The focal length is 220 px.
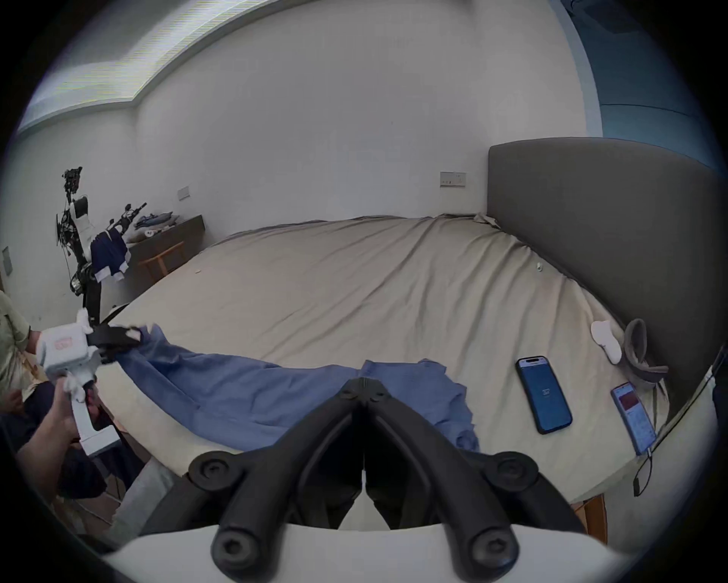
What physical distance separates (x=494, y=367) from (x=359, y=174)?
52.56 inches

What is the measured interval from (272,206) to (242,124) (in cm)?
70.4

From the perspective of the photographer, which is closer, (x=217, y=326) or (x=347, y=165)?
(x=217, y=326)

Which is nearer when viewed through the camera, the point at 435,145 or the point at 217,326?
the point at 217,326

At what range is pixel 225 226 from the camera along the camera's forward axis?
1.53m

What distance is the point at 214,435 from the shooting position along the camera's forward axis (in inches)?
9.19

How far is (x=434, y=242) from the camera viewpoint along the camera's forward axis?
88.8 cm

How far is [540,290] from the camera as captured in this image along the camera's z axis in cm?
49.9

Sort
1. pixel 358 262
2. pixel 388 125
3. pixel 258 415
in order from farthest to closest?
pixel 388 125 → pixel 358 262 → pixel 258 415

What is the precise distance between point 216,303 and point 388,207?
46.20 inches

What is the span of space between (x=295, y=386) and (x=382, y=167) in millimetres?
1340

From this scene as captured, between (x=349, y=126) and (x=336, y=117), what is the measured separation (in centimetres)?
10.4

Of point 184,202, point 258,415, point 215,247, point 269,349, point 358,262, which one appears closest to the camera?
point 258,415

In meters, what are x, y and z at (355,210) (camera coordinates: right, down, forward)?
(-0.060, -0.555, 1.402)

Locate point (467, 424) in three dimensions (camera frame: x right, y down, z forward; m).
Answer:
(0.123, 0.157, 0.207)

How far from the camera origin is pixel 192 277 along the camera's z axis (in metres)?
0.85

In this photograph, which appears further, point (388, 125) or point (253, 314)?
point (388, 125)

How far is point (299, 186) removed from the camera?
4.397 ft

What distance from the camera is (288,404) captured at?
300mm

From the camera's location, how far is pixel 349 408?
7.9 cm

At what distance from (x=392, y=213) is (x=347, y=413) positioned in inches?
57.02

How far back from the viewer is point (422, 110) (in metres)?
1.00

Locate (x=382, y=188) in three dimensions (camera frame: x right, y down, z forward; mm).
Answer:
(119, -677, 1310)
